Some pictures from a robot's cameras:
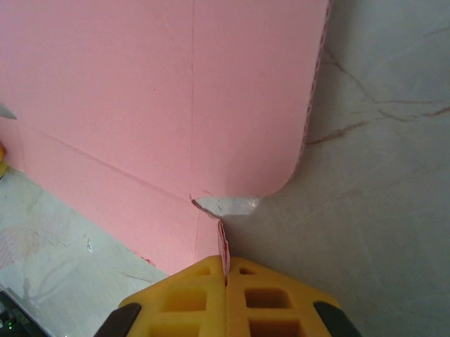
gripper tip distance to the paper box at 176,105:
58 mm
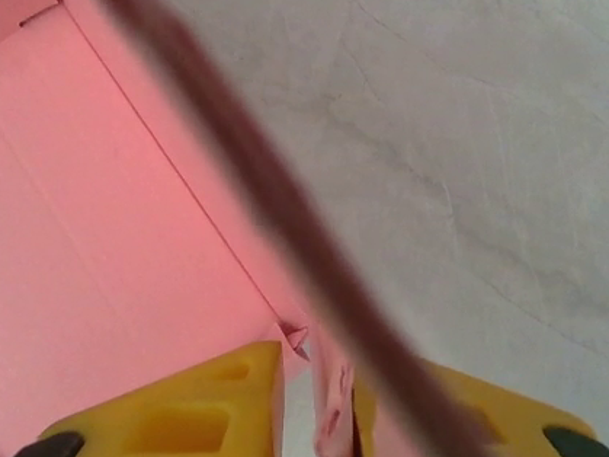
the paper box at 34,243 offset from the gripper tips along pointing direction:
88 mm
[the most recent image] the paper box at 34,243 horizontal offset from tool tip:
left 91 mm
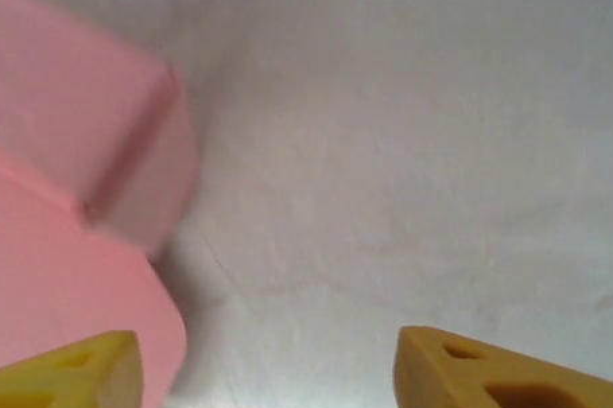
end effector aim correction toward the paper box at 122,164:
left 34 mm and up 16 mm
